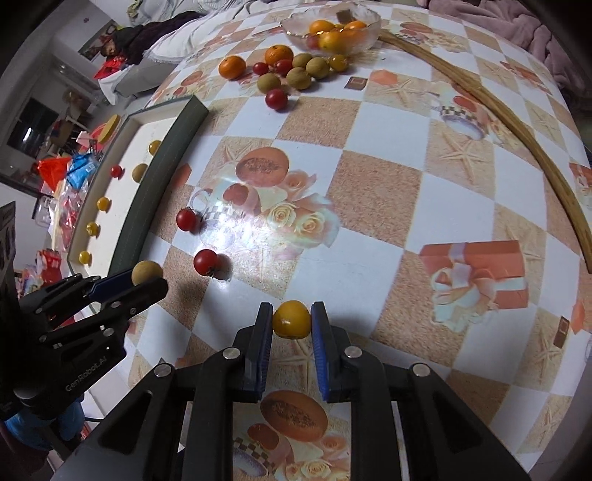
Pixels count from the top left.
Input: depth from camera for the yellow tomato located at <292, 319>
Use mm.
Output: Roughly 112 mm.
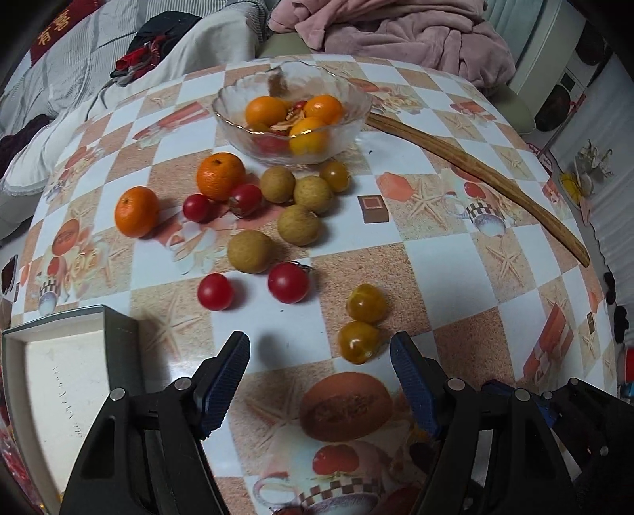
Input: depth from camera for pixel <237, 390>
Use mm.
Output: Roughly 121 mm.
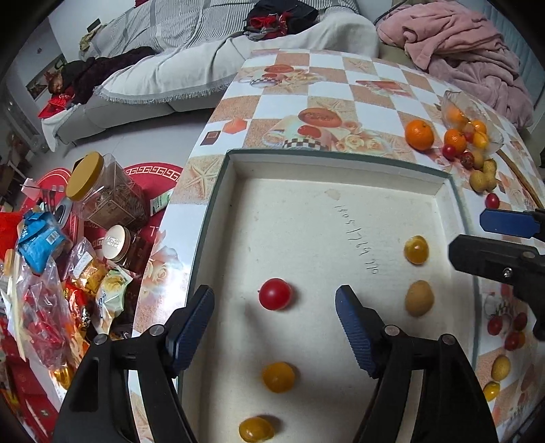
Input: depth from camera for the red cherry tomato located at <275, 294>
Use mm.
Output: Roughly 128 mm.
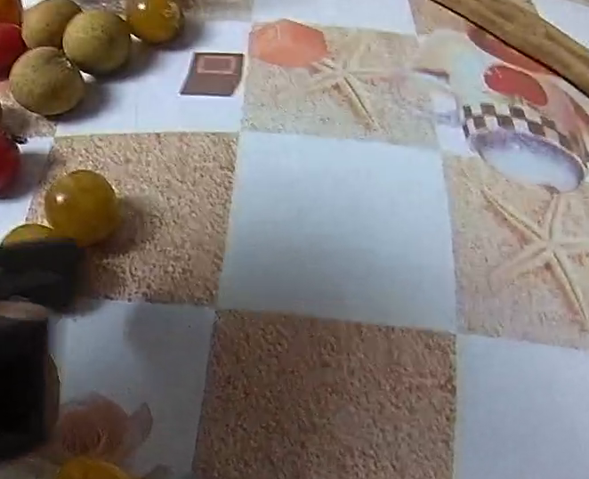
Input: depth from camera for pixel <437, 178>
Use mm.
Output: Roughly 172 mm.
